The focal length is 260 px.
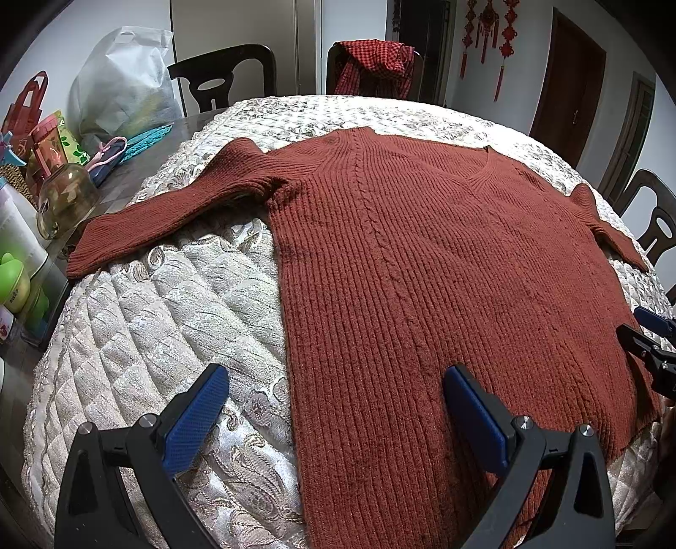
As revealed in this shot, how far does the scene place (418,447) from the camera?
3.43 inches

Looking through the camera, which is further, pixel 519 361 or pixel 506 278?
pixel 506 278

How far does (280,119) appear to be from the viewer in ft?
1.16

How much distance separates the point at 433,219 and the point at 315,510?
0.611 feet

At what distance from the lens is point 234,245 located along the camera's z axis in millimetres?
165

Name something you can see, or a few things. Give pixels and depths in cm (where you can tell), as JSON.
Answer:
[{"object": "quilted cream cover", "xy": [160, 321], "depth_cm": 12.7}, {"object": "glass jar", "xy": [63, 203]}, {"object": "white plastic bag", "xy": [126, 93]}, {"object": "red checked cloth", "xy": [376, 63]}, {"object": "rust-red ribbed knit sweater", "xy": [423, 270], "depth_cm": 14.3}]

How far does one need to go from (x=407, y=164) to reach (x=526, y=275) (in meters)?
0.16

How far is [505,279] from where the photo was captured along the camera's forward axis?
5.55 inches

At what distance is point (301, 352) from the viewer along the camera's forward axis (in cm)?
11.3

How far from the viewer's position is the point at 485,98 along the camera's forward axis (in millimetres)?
1827

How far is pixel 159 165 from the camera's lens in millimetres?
272

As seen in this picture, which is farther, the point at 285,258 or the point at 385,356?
the point at 285,258

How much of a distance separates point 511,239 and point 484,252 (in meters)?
0.04

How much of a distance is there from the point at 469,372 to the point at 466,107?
3.41 meters

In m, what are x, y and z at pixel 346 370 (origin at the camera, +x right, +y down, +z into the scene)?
(0.005, 0.034, 0.108)

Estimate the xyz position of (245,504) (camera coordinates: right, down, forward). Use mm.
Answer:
(-36, 88, 75)

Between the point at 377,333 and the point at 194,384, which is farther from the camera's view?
the point at 377,333

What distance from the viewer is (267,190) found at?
174 millimetres
